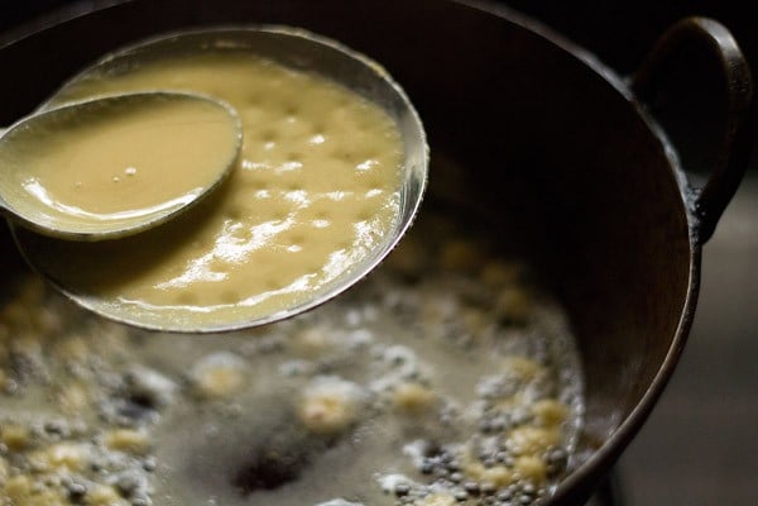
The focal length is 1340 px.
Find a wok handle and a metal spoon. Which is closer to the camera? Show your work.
Wok handle: at (734, 122), depth ≈ 40.5 cm
Metal spoon: at (292, 57), depth ≈ 45.9 cm
Comparison: 40.5 < 45.9
Answer: wok handle
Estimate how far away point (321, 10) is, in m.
0.51
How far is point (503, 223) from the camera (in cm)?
52.3
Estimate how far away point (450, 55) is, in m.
0.51
